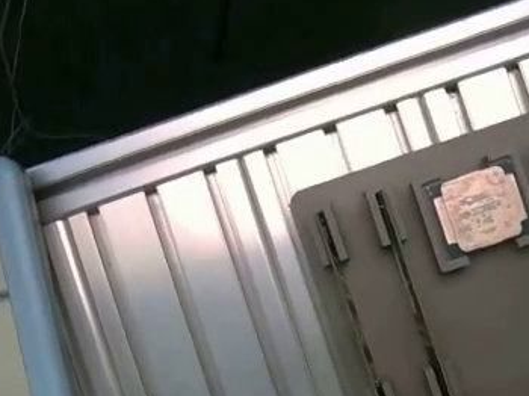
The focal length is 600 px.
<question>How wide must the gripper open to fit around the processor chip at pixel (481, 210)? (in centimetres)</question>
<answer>About 4.9 centimetres across.</answer>
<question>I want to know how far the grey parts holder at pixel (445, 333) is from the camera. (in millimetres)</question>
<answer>The camera is 360 millimetres from the grey parts holder at pixel (445, 333).</answer>
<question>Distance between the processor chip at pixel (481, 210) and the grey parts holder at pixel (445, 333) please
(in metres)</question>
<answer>Roughly 0.076 metres.</answer>
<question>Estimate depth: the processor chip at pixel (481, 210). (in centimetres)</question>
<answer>The processor chip at pixel (481, 210) sits about 34.7 centimetres away.</answer>
